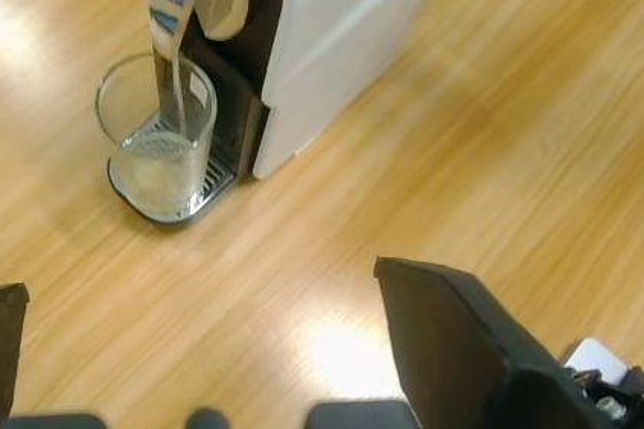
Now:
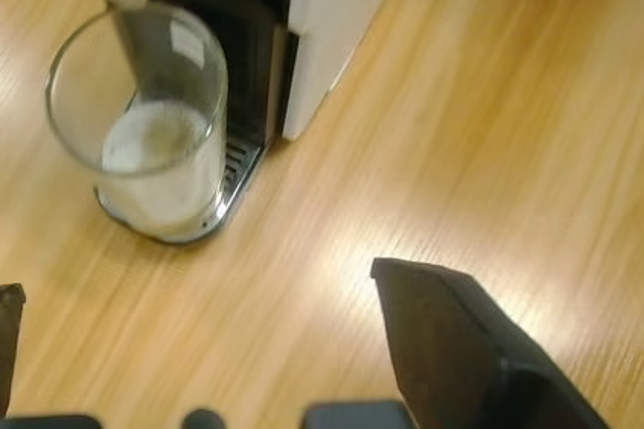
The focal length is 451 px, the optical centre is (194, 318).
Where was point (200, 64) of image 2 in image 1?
[203, 103]
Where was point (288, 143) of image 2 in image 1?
[256, 180]
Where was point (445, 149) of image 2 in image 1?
[361, 218]
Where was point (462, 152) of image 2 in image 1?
[372, 223]
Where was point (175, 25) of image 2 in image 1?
[193, 75]
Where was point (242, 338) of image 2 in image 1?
[182, 304]
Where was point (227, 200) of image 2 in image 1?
[200, 202]
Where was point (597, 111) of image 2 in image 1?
[473, 223]
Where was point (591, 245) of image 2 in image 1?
hidden
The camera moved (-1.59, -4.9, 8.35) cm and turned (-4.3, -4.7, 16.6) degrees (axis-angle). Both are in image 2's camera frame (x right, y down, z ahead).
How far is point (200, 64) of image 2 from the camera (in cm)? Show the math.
In image 1: (203, 103)
Lens distortion: small
Without the rotation = (203, 103) rotated by (4.3, 4.7, -16.6) degrees = (171, 62)
Disparity in x = 171 − 200 = -29 px
Pixels from centre = 171 − 194 = -23 px
Depth = (focal length × move right − pixels from centre × move ahead) ÷ disparity = (451 × (-1.59) − (-23) × 8.35) ÷ (-29) = (-717.09 − (-192.05)) ÷ (-29) = -525.04 ÷ (-29) = 18.1 cm
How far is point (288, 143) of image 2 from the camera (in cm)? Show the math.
In image 1: (256, 180)
Lens distortion: small
Without the rotation = (256, 180) rotated by (4.3, 4.7, -16.6) degrees = (247, 123)
Disparity in x = 247 − 288 = -41 px
Pixels from centre = 247 − 194 = 53 px
Depth = (focal length × move right − pixels from centre × move ahead) ÷ disparity = (451 × (-1.59) − 53 × 8.35) ÷ (-41) = (-717.09 − 442.55) ÷ (-41) = -1159.64 ÷ (-41) = 28.3 cm
